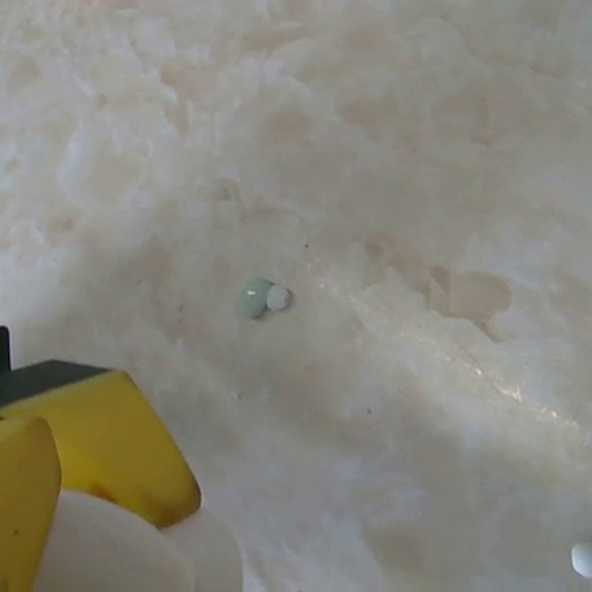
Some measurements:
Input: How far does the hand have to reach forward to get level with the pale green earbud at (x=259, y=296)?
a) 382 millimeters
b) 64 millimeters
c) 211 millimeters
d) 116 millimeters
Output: c
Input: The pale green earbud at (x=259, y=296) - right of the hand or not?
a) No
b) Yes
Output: a
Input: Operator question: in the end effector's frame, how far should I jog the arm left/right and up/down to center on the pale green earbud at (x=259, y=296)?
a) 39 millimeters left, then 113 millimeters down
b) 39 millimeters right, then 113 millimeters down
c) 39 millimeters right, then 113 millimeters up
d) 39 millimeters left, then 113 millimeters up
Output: a
